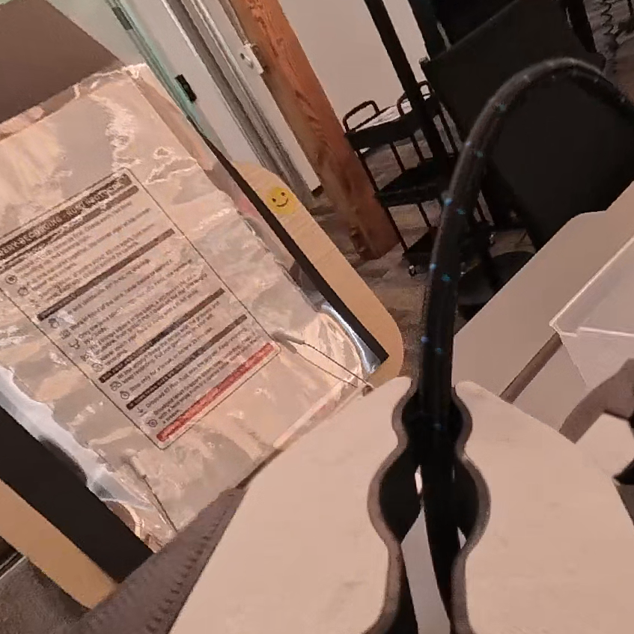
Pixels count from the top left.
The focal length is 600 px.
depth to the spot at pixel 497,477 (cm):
8.9
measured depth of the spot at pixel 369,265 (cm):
345.6
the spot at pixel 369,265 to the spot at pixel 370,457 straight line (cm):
338.3
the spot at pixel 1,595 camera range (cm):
248.3
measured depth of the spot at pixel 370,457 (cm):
9.9
